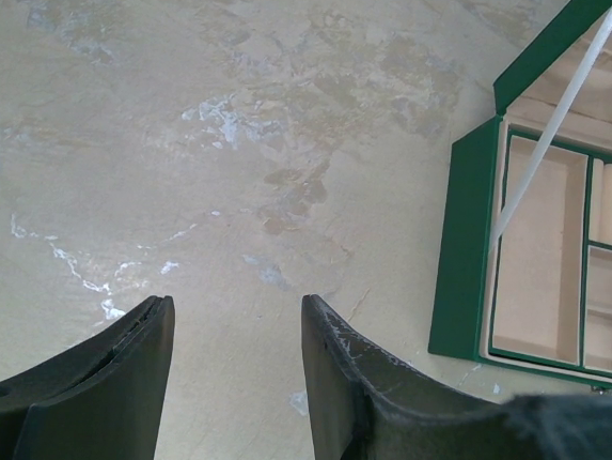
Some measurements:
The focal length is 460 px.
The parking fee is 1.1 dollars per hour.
How far apart are point (232, 21) and point (322, 61) in real space, point to point? Around 7.9 cm.
Can you tell if point (402, 27) is more than 59 cm away from the camera? No
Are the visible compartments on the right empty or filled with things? The compartments that can be seen look empty.
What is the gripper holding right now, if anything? Nothing
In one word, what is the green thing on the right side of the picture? Box
What depth does the camera see the box at (461, 246) at? Approximately 34.1 cm.
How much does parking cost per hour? 1.1 dollars
